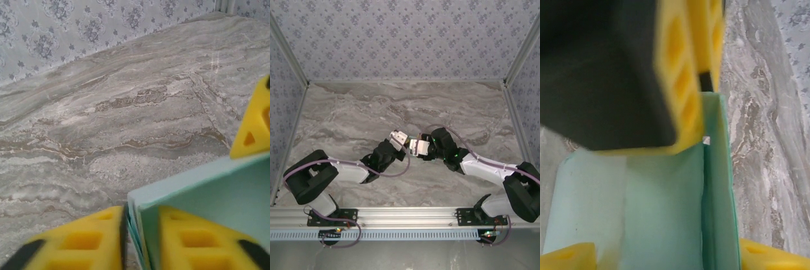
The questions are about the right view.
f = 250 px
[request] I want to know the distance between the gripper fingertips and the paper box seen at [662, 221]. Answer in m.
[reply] 0.012 metres
